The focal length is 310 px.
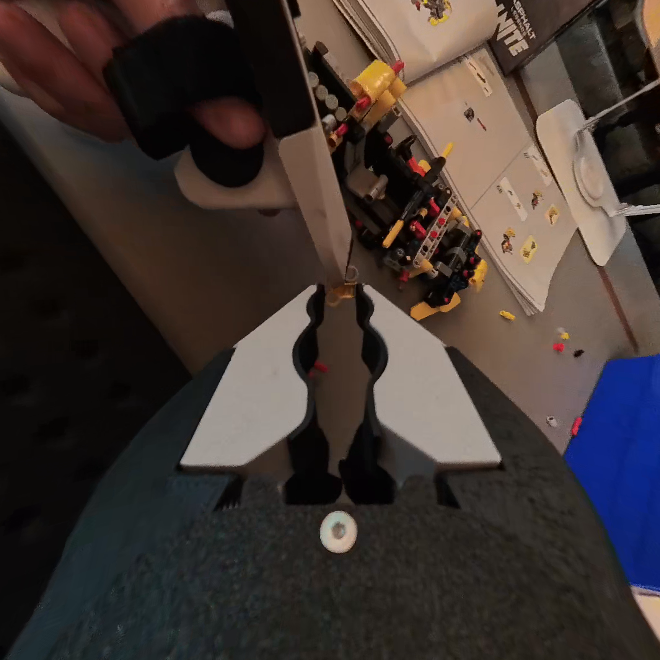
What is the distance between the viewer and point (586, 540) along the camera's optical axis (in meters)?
0.051

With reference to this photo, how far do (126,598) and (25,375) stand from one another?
4.75 inches

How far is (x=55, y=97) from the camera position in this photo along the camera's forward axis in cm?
11.1

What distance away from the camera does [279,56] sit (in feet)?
0.280

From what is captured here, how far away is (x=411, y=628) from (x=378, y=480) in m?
0.162

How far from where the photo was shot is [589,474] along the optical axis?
0.937 feet

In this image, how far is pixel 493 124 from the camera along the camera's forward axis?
1.073 feet

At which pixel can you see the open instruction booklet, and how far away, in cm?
(514,210), 33.0 cm

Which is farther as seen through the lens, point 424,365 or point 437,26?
point 437,26

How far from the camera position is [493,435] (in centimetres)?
6.8

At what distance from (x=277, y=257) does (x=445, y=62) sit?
271 millimetres

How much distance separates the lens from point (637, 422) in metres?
0.297

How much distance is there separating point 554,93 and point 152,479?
630 millimetres

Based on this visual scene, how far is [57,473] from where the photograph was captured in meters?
0.127

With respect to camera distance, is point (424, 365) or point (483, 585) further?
point (424, 365)

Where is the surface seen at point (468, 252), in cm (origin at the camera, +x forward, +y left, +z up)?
(25.2, -11.8, 6.6)

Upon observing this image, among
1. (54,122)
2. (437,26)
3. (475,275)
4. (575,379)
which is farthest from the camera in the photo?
(575,379)

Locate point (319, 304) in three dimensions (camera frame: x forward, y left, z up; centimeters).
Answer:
(12.5, 0.4, 1.1)
